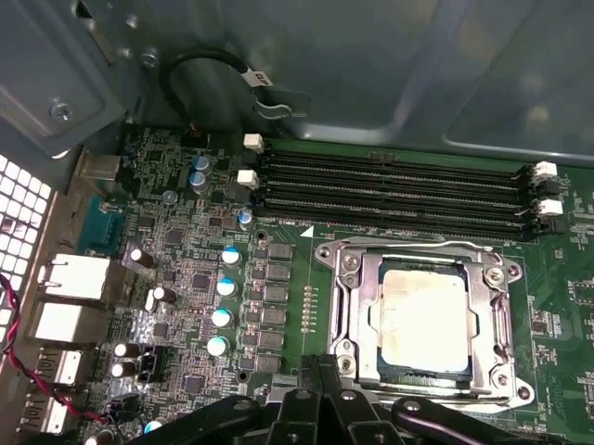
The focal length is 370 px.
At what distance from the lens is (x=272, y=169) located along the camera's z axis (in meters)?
0.192

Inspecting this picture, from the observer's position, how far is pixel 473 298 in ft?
0.562

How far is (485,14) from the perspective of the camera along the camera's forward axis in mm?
124

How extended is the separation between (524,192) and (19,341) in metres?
0.237

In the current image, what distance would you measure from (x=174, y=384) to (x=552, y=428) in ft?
0.555

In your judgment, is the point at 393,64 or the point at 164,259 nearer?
the point at 393,64

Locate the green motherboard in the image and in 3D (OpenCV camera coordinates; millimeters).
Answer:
(176, 241), at (-60, 7, 184)

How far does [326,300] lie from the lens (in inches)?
6.94

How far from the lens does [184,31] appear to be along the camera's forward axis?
14.2 centimetres

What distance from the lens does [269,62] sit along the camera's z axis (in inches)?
6.18

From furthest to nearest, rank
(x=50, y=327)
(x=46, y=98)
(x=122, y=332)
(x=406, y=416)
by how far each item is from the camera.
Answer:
(x=122, y=332)
(x=50, y=327)
(x=46, y=98)
(x=406, y=416)

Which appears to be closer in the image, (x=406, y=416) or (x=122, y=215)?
(x=406, y=416)

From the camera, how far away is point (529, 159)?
200 mm

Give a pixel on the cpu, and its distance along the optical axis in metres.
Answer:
[422, 321], 0.167 metres

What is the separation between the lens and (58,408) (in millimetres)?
146

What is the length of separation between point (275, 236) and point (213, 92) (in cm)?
7.6

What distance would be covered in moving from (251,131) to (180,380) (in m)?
0.131

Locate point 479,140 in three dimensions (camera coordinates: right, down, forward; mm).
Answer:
(97, -46, 192)

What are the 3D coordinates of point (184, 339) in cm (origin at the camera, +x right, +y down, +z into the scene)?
(-5.2, 5.2, 17.0)
